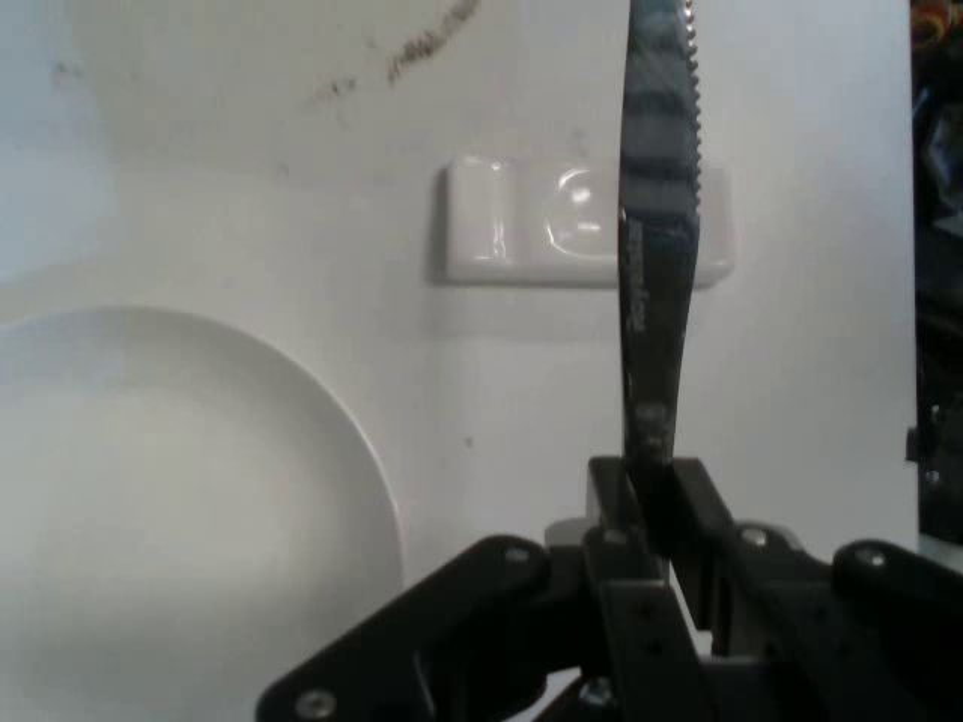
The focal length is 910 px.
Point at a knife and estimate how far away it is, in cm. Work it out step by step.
Position in the image: (659, 226)
Edges: (619, 246), (697, 248)
Span in pixels = √((697 - 619)² + (248 - 246)²) = 78 px
Physical span ≈ 1.4 cm
Depth = focal length · physical span / span in pixels = 910 · 1.4 / 78 = 16.3 cm
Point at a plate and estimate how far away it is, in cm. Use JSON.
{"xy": [166, 513], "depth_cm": 31.3}
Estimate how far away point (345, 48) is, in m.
0.34
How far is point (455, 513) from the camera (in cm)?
32.7
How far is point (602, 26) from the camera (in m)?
0.35
